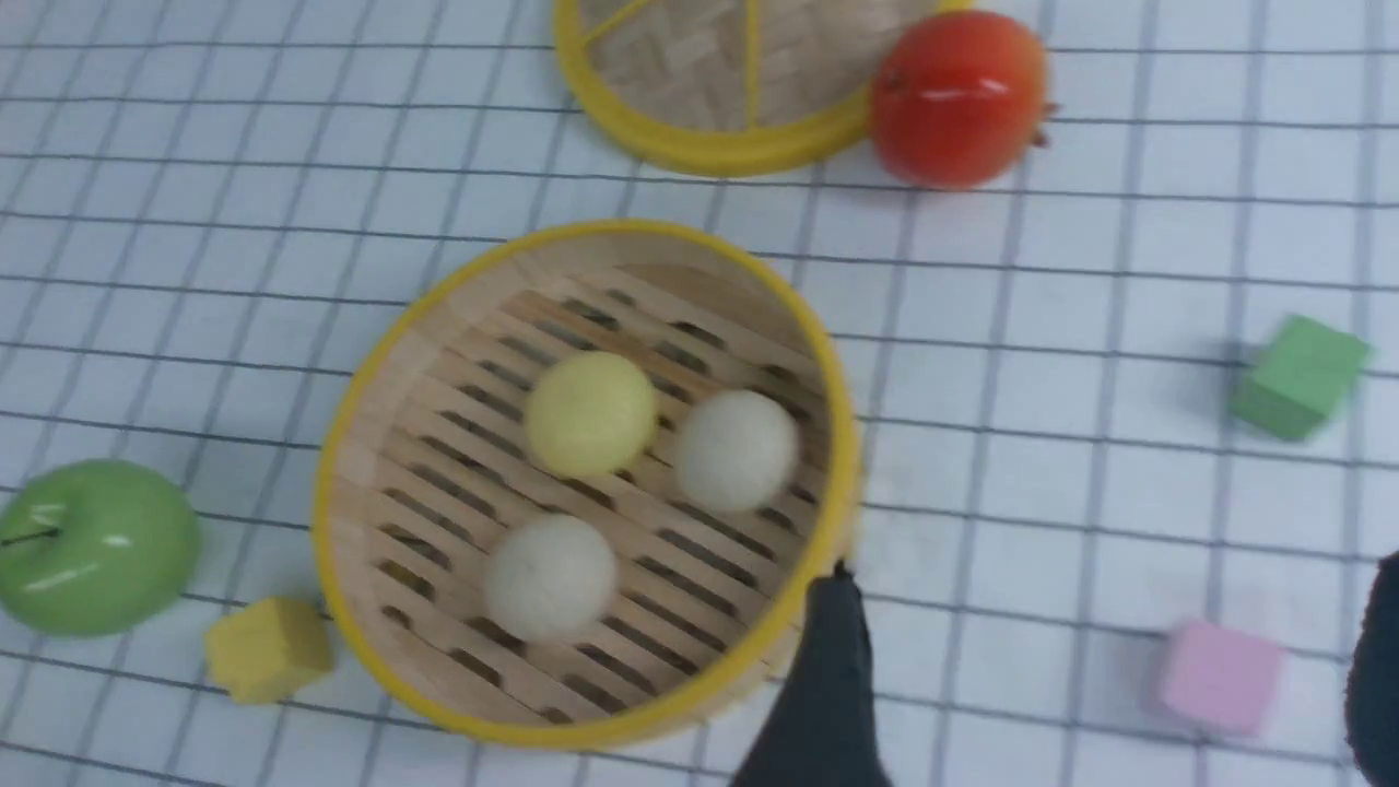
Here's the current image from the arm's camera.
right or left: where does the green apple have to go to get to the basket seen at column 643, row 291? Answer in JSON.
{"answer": "right"}
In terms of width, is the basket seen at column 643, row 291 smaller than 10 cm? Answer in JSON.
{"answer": false}
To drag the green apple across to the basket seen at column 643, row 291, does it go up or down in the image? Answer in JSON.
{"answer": "up"}
